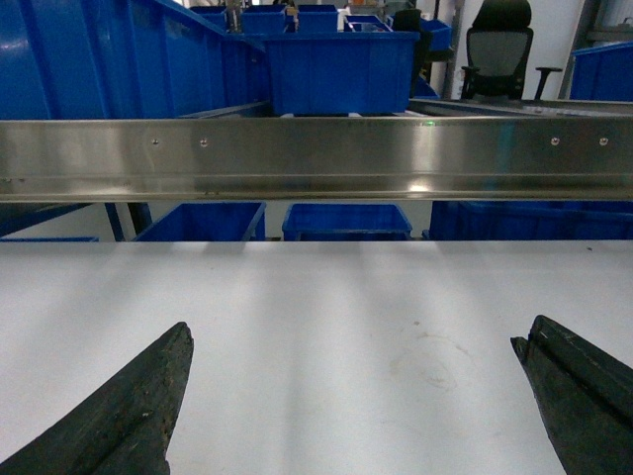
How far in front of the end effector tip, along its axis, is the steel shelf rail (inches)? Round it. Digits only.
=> 15
